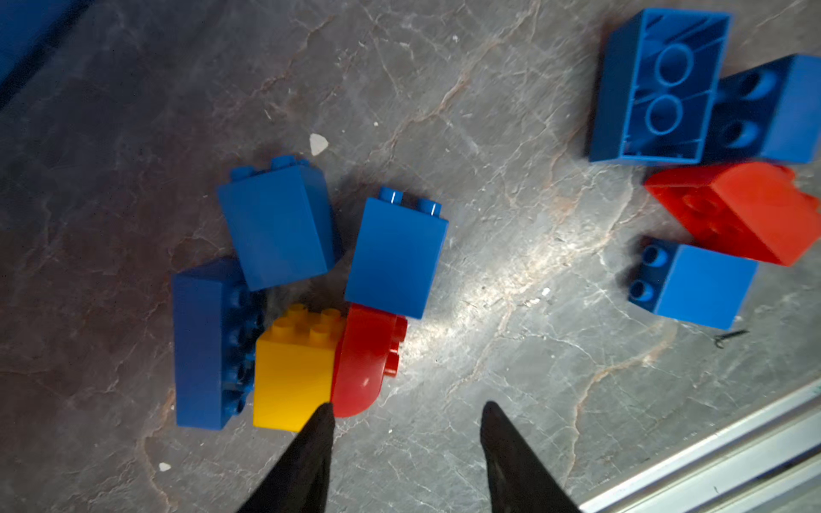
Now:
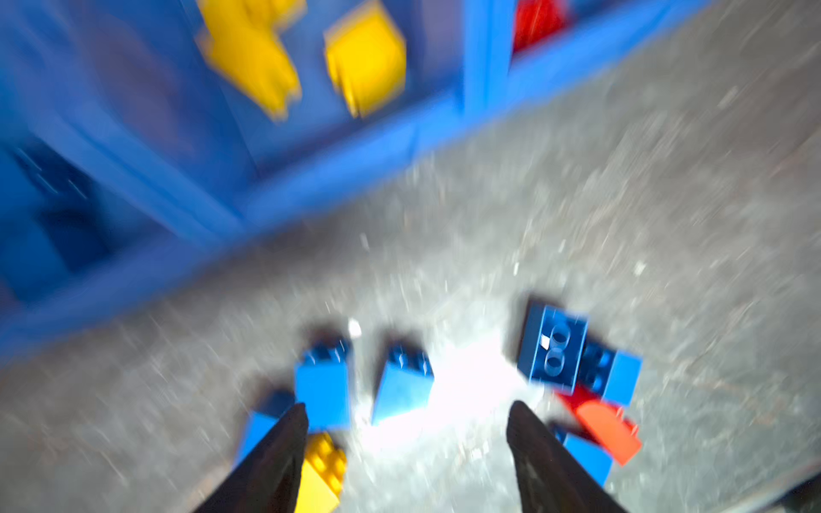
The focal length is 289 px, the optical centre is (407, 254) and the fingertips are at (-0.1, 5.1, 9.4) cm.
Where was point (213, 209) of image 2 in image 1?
out of view
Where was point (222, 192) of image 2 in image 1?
out of view
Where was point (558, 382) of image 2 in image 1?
[670, 155]
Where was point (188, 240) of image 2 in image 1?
out of view
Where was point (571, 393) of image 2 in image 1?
[696, 164]
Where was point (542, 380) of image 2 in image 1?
[640, 159]
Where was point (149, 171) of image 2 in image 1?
out of view
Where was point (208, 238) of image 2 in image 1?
out of view
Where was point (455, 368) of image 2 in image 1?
[486, 184]
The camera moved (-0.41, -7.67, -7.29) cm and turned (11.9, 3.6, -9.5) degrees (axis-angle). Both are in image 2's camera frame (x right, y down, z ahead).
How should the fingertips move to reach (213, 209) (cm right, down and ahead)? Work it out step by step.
In image 1: out of view, so can't triangulate
Estimated depth ≈ 13.3 cm
Right of the camera ≈ -9.0 cm
Down from the camera ≈ -1.9 cm
Offset = (right, down, depth) − fingertips = (-9.0, -1.9, 13.3) − (-0.1, 5.1, 9.4) = (-8.9, -7.0, 3.9) cm
Between the fingers? no
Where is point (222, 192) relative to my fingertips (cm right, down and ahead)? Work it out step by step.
In image 1: out of view, so can't triangulate
Estimated depth ≈ 14.0 cm
Right of the camera ≈ -9.0 cm
Down from the camera ≈ -2.8 cm
Offset = (right, down, depth) − fingertips = (-9.0, -2.8, 14.0) − (-0.1, 5.1, 9.4) = (-8.9, -7.9, 4.6) cm
Between the fingers? no
